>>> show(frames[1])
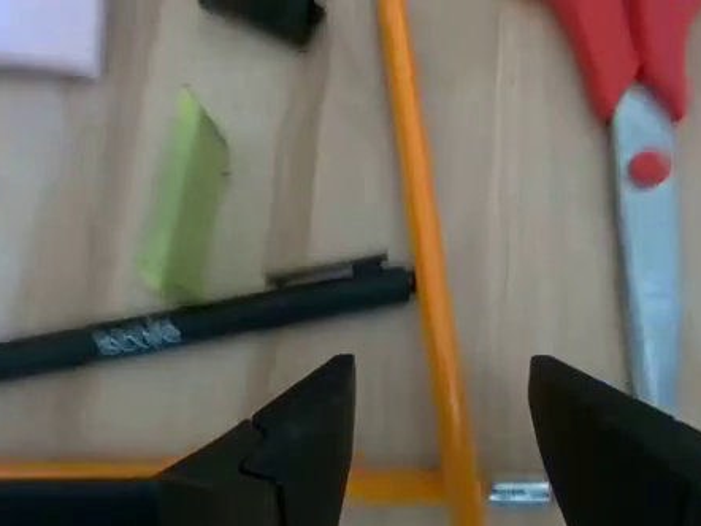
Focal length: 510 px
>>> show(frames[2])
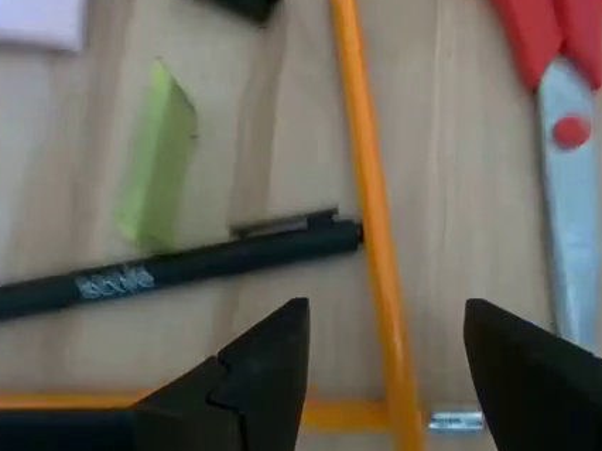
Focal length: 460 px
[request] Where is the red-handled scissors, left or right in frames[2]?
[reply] Right.
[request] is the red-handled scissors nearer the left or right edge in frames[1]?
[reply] Right.
